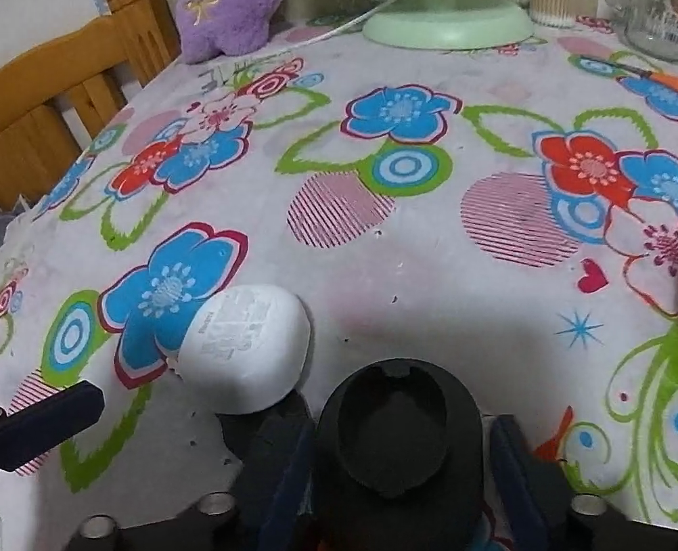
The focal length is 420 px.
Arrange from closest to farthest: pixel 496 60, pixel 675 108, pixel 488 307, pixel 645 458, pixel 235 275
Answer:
pixel 645 458
pixel 488 307
pixel 235 275
pixel 675 108
pixel 496 60

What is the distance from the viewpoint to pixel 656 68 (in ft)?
0.89

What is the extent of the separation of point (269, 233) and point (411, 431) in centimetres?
12.3

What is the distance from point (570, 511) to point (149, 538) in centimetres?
8.6

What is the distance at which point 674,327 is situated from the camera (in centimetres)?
12.5

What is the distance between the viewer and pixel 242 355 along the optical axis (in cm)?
13.0

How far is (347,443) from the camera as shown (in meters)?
0.11

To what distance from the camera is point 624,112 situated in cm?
22.3

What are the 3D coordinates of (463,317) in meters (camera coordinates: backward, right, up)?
(-0.150, 0.046, -0.015)

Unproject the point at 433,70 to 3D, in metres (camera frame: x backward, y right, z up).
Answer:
(-0.292, 0.067, 0.161)

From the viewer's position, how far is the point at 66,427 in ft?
0.42

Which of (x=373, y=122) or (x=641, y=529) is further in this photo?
(x=373, y=122)

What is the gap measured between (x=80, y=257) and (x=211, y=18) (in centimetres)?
30.4

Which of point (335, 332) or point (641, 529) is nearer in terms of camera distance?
point (641, 529)

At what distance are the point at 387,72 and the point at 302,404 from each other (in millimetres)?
267

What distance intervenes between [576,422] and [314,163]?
0.19 meters

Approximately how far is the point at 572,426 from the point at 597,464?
0.02m

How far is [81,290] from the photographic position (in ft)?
0.70

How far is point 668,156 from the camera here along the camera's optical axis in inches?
7.44

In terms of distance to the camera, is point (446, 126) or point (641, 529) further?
point (446, 126)

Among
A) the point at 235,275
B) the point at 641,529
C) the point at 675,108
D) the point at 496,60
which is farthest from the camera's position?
the point at 496,60

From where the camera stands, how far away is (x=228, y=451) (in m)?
0.14

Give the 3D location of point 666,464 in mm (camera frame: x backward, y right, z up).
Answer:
(-95, 107, -61)
